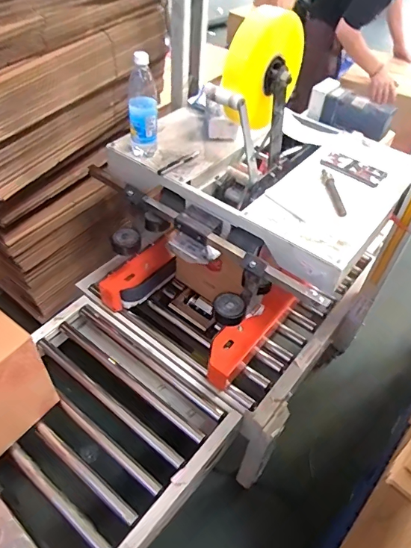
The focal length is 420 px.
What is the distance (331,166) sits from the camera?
3.463 ft

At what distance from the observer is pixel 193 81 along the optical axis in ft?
4.053

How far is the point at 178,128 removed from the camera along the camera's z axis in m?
1.200

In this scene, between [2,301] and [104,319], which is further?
[2,301]

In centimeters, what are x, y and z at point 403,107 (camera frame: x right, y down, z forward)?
(87.6, -73.4, 184.9)

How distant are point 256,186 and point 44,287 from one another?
0.835 metres

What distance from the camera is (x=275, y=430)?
106.1cm

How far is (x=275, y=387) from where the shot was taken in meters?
1.078

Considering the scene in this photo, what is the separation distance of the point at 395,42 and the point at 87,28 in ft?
5.819

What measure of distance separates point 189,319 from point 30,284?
21.05 inches

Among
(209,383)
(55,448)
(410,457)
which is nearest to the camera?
(410,457)

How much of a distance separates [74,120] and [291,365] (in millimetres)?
853

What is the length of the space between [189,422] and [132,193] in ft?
2.067

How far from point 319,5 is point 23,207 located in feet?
5.407

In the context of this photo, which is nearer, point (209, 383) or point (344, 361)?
point (209, 383)

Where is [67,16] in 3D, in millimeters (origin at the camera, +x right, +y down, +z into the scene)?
(-294, -551, 894)

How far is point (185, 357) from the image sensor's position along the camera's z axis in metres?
1.235

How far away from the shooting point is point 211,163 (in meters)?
1.062

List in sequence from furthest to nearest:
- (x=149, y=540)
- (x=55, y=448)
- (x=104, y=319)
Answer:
(x=104, y=319)
(x=55, y=448)
(x=149, y=540)

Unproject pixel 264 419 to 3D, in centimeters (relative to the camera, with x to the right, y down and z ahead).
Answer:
(14.7, 36.0, 103.3)

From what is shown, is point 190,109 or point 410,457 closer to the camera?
point 410,457

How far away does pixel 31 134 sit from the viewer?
954mm

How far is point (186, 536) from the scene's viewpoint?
1294mm
